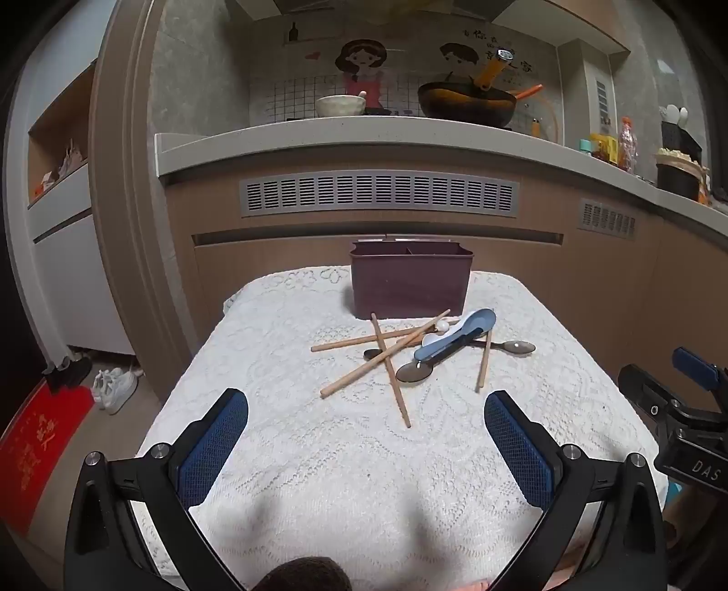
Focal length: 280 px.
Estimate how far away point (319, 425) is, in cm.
26.0
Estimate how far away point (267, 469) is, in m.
0.21
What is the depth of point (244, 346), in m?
0.38
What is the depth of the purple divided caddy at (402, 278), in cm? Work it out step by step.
Actual size ≈ 18.1 cm
Edge pixels: (351, 280), (469, 276)
Apparent size = √((469 - 351)² + (280 - 276)²) = 118 px
Depth = focal length · actual size / apparent size = 280 · 18.1 / 118 = 42.9 cm
